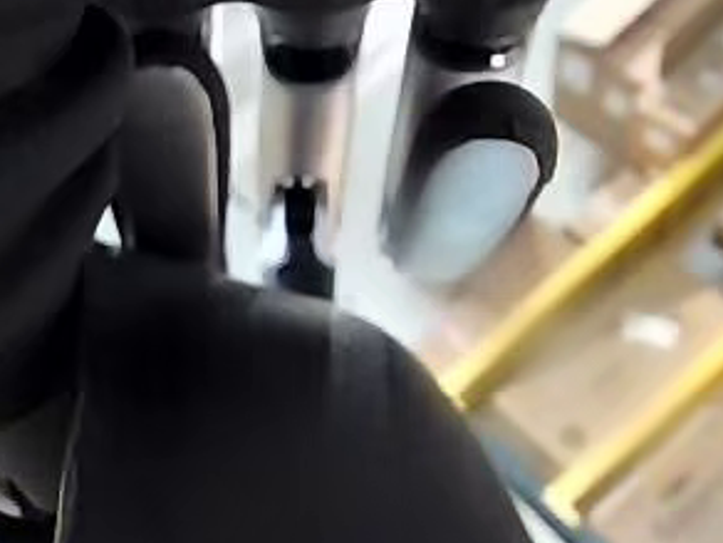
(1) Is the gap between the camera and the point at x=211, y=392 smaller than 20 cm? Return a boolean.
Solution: true
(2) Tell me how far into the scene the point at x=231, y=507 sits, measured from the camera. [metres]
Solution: The distance between the lens and the point at x=231, y=507 is 0.086 m.
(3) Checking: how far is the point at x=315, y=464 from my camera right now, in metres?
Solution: The range from the camera to the point at x=315, y=464 is 0.094 m.
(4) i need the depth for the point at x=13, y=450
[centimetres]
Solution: In camera coordinates, the point at x=13, y=450 has a depth of 10.1 cm.
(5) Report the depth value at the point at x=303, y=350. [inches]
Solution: From the lens, the point at x=303, y=350 is about 4.2 in away.
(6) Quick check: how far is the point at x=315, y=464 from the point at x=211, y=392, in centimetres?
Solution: The distance separating the point at x=315, y=464 and the point at x=211, y=392 is roughly 1.6 cm.
